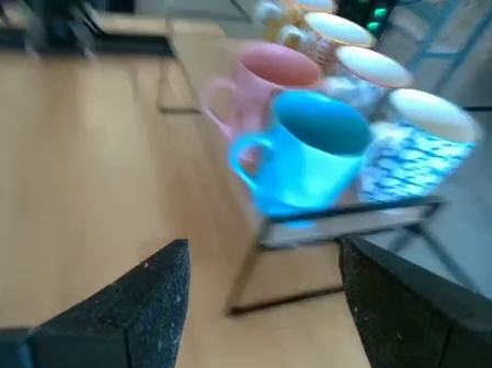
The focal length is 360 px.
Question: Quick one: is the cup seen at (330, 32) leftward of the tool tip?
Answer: No

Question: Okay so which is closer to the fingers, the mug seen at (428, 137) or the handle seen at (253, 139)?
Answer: handle

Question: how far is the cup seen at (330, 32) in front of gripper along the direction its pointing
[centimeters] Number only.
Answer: 35.7

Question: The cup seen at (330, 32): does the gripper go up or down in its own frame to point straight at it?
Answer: up

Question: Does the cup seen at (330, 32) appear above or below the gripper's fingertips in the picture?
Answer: Above

